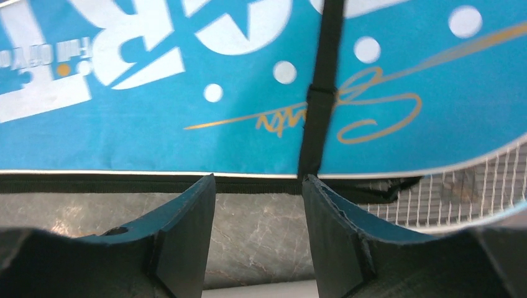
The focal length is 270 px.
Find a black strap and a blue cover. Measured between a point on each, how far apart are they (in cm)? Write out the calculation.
Black strap: at (322, 90), depth ≈ 21.6 cm
Blue cover: at (152, 86), depth ≈ 23.3 cm
Difference across the image ≈ 14.4 cm
Depth difference = 23.3 − 21.6 = 1.7 cm
Straight-line distance = √(difference across the image² + depth difference²) = √(14.4² + 1.7²) = 14.5 cm
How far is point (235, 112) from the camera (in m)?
0.227
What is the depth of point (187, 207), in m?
0.095
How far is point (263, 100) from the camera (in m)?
0.224
